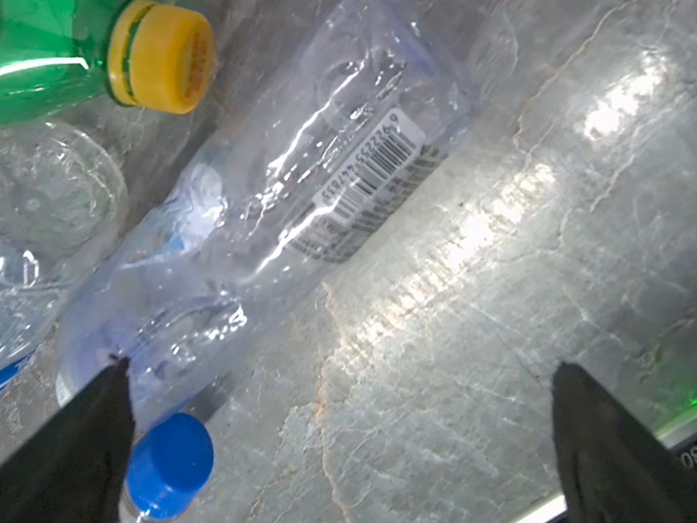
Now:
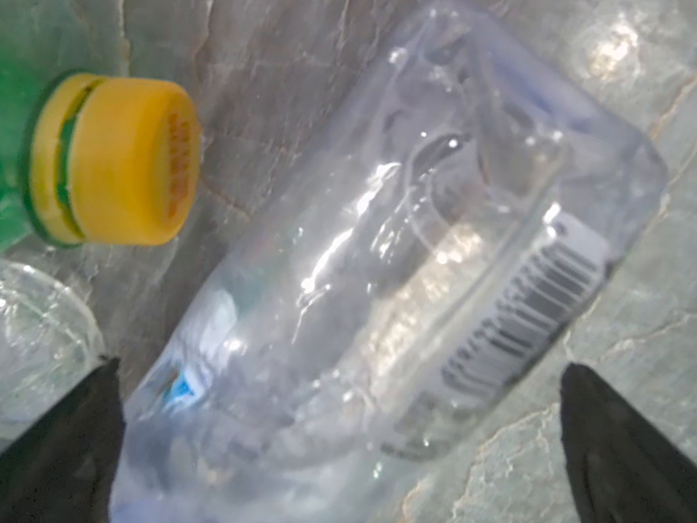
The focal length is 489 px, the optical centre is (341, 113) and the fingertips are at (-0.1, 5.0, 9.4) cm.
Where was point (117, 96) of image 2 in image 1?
[165, 14]
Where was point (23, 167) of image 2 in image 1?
[104, 47]
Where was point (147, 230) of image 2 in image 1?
[173, 102]
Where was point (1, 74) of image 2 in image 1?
out of view
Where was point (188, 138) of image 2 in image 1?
[205, 52]
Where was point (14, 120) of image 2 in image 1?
[103, 19]
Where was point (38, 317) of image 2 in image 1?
[84, 172]
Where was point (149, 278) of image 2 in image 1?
[164, 159]
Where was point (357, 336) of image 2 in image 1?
[285, 176]
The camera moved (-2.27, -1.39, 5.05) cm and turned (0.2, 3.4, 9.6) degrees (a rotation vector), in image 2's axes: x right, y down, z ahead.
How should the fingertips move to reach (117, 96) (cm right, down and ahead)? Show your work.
Same point in image 1: (165, 14)
Lens distortion: small, but non-square pixels can throw off triangulation
Depth ≈ 9.0 cm
Right of the camera = (x − centre x) × depth ÷ focal length = (117 − 341) × 9.0 ÷ 489 = -4.1 cm
Down from the camera = (y − centre y) × depth ÷ focal length = (96 − 113) × 9.0 ÷ 489 = -0.3 cm
Offset = (right, down, depth) − fingertips = (-4.1, -0.3, 9.0) − (-0.1, 5.0, 9.4) = (-4.0, -5.3, -0.4) cm
Would closing now pinch that exact spot? no
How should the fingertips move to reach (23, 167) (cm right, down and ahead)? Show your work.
Same point in image 1: (104, 47)
Lens distortion: small, but non-square pixels can throw off triangulation
Depth ≈ 8.5 cm
Right of the camera = (x − centre x) × depth ÷ focal length = (23 − 341) × 8.5 ÷ 489 = -5.5 cm
Down from the camera = (y − centre y) × depth ÷ focal length = (167 − 113) × 8.5 ÷ 489 = 0.9 cm
Offset = (right, down, depth) − fingertips = (-5.5, 0.9, 8.5) − (-0.1, 5.0, 9.4) = (-5.4, -4.1, -0.9) cm
Would closing now pinch that exact spot? no
